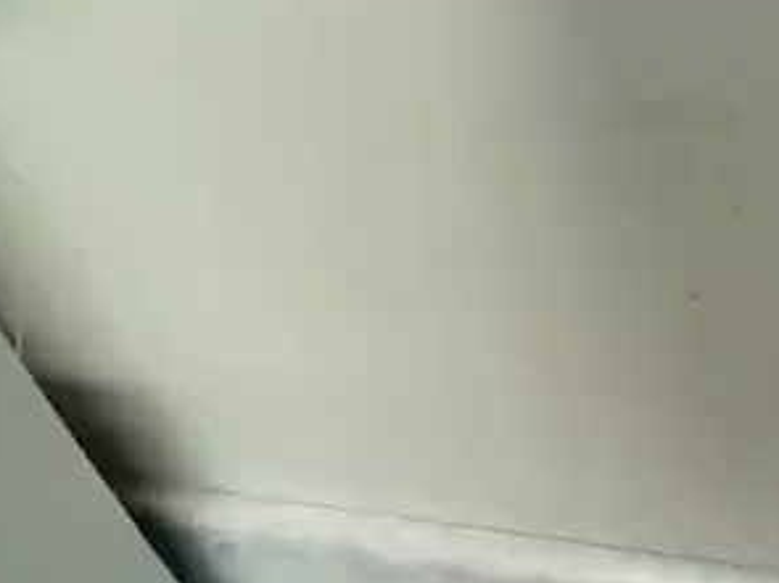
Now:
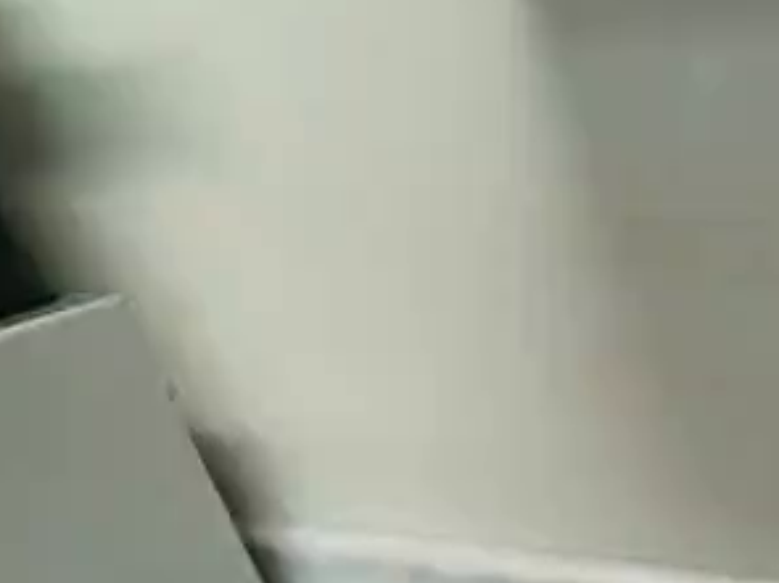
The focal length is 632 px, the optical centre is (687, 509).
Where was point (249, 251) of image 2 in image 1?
[99, 130]
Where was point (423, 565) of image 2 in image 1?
[373, 552]
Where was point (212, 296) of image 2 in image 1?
[66, 198]
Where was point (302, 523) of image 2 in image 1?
[226, 494]
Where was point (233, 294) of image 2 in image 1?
[90, 193]
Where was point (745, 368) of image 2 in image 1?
out of view
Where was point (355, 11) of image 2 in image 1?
out of view
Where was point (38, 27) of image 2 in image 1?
out of view
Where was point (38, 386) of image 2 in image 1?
out of view
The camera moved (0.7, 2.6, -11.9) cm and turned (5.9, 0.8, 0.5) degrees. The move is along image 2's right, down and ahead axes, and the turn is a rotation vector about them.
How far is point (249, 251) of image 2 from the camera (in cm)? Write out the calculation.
Match in image 1: (99, 130)
Lens distortion: too large to triangulate
Estimated depth ≈ 44.2 cm
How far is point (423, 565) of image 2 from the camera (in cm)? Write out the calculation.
Match in image 1: (373, 552)
Lens distortion: small
With the camera's turn undone = (373, 552) rotated by (-5.9, -0.8, -0.5) degrees = (359, 621)
Shift in x = 359 - 423 = -64 px
Pixels from centre = 359 - 687 = -328 px
Depth = (focal length * move right - pixels from centre * move ahead) / shift = (632 * 0.7 - (-328) * (-11.9)) / (-64) = (442.4 - 3903.2) / (-64) = -3460.8 / (-64) = 54.1 cm
